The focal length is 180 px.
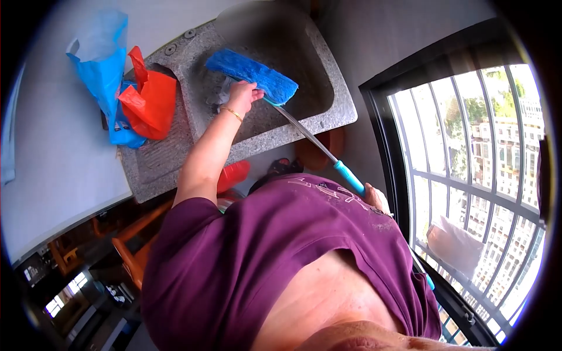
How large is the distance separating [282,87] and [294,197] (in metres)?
0.396

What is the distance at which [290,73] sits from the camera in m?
0.627

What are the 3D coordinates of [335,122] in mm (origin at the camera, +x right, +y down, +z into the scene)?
(188, -177, 513)

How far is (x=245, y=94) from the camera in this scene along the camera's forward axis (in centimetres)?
41.4

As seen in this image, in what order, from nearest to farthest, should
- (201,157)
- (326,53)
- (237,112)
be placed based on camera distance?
(201,157), (237,112), (326,53)

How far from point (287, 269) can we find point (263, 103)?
0.678 meters

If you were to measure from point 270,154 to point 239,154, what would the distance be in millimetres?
757

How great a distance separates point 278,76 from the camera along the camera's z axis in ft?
1.626

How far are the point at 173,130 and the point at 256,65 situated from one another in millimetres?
362

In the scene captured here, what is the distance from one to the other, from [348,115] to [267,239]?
490 mm

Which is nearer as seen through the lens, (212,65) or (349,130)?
(212,65)

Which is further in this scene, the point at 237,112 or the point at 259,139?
the point at 259,139

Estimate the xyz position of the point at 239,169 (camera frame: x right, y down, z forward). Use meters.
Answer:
(-0.211, -0.065, 1.073)

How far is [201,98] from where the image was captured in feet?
2.163

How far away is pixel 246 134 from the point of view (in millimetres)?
714

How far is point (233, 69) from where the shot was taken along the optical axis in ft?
1.588

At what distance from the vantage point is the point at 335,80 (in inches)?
18.94

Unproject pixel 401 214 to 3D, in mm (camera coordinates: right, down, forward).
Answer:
(591, 158, 675)

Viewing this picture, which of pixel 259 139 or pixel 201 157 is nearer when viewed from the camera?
pixel 201 157

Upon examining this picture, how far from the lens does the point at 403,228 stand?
69.2 centimetres

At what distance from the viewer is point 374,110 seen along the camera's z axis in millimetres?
594

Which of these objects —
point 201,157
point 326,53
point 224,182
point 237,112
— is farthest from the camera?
point 224,182

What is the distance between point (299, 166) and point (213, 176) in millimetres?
955
